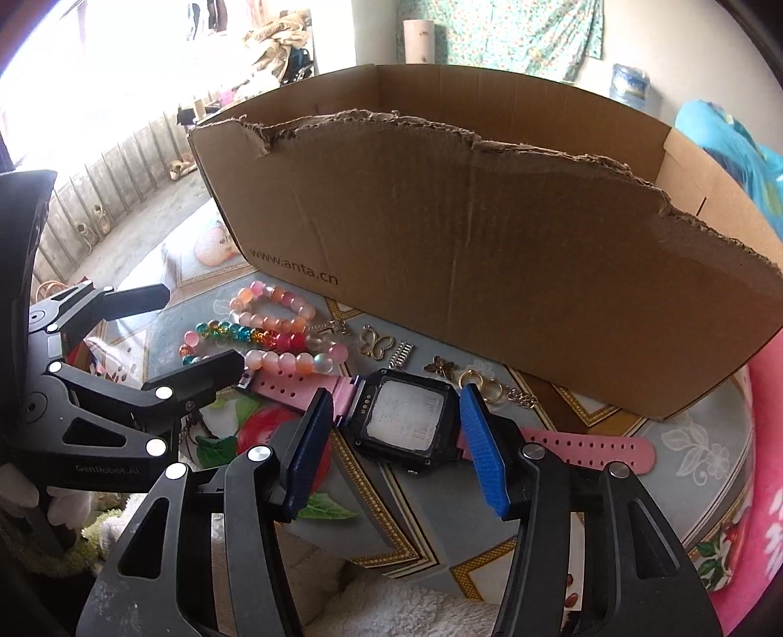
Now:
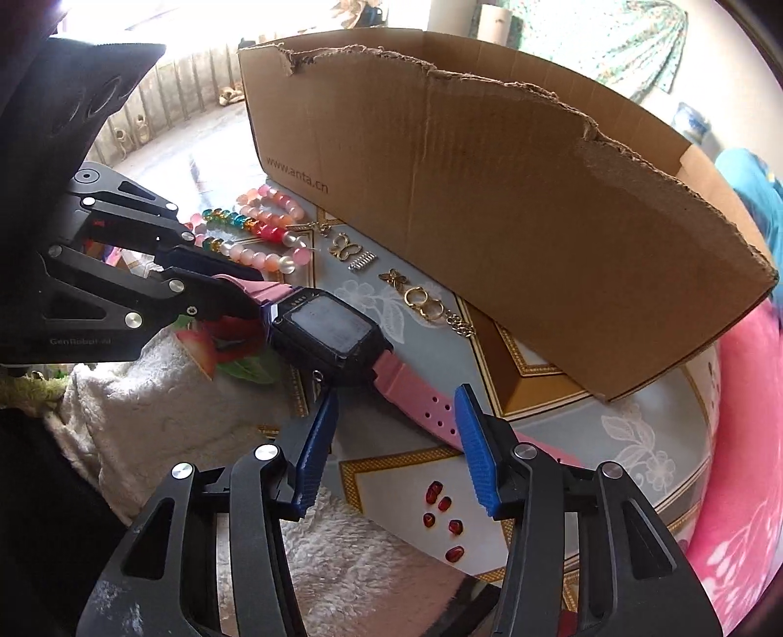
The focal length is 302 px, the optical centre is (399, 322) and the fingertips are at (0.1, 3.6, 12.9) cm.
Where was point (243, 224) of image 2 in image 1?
[250, 337]
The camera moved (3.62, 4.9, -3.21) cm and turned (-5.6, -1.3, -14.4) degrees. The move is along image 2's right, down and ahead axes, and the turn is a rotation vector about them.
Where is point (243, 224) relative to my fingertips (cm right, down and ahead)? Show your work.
Same point in image 1: (250, 337)
Lens distortion: too large to triangulate
Depth by eye ≈ 20.5 cm
Right of the camera ≈ -12.3 cm
Down from the camera ≈ -7.6 cm
From the fingertips = (right, down, depth) - fingertips = (-12.3, -7.6, 20.5) - (0.1, 3.6, 12.9) = (-12.4, -11.2, 7.6) cm
Would closing now pinch that exact spot? no
